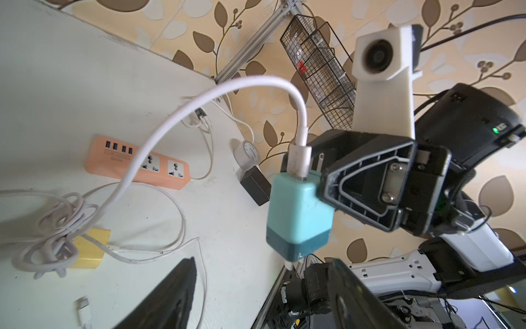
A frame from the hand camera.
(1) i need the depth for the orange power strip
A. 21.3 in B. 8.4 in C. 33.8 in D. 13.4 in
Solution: D
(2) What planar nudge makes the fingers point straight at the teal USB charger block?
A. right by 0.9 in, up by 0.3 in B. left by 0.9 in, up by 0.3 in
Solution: A
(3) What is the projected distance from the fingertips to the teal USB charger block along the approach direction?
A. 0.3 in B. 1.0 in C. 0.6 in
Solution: B
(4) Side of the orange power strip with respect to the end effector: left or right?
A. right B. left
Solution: B
